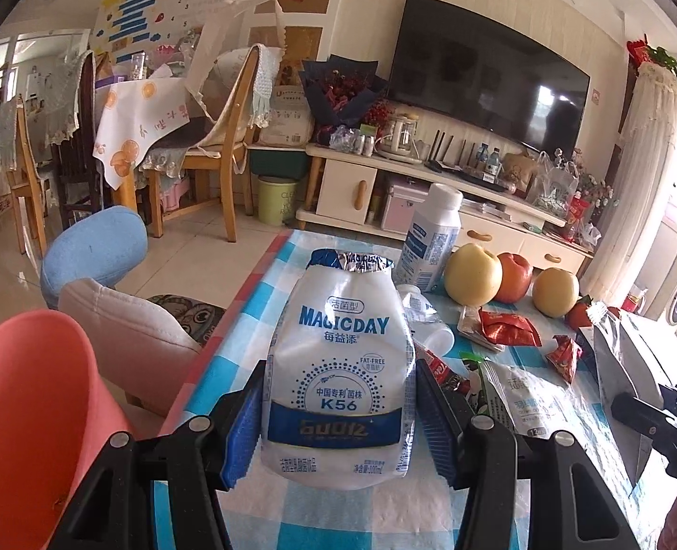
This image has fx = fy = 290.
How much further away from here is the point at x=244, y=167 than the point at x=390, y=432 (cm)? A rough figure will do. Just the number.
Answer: 127
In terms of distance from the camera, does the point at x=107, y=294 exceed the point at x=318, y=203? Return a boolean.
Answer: false
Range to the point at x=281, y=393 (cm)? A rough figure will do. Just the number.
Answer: 9
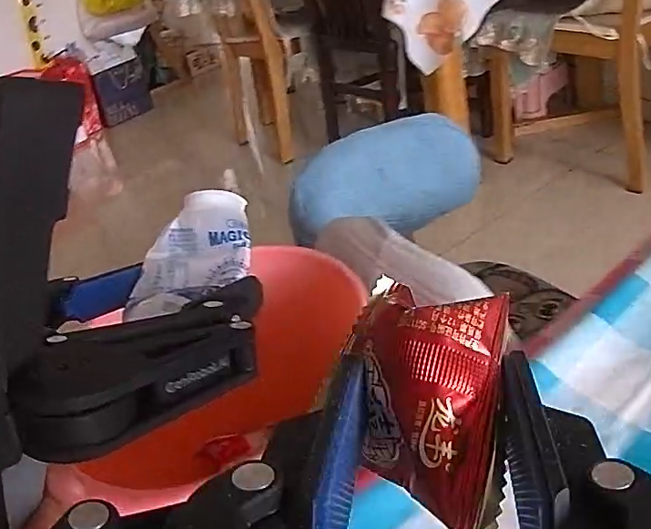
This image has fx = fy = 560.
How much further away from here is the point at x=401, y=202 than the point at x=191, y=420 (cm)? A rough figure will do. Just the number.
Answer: 21
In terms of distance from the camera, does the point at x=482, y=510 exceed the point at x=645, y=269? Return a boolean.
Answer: false
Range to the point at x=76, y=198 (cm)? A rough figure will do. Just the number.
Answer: 212
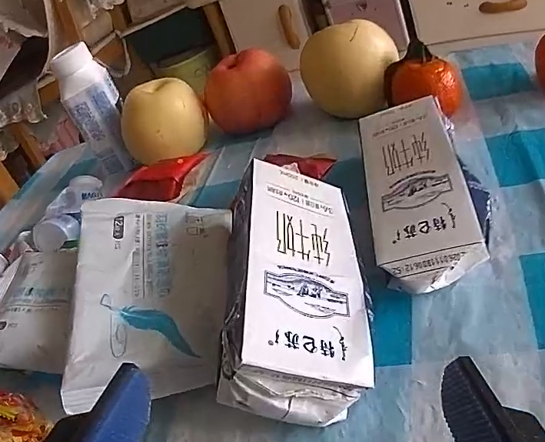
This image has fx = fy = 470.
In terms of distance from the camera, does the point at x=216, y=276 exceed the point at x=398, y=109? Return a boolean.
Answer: false
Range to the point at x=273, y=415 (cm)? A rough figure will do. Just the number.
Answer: 17
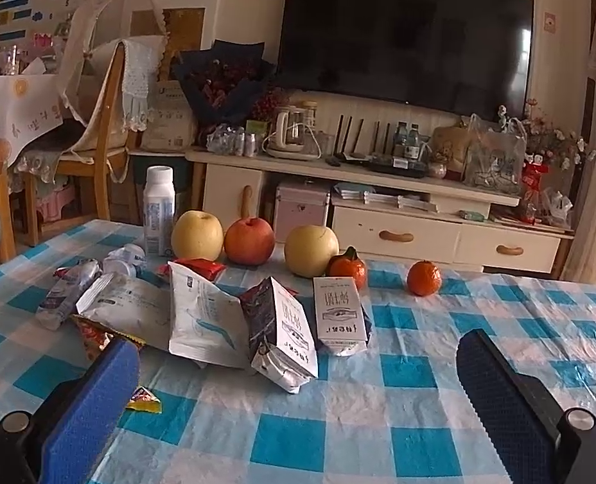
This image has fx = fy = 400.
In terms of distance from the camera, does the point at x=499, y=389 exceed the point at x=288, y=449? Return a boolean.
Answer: false
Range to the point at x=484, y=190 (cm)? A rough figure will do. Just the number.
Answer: 156
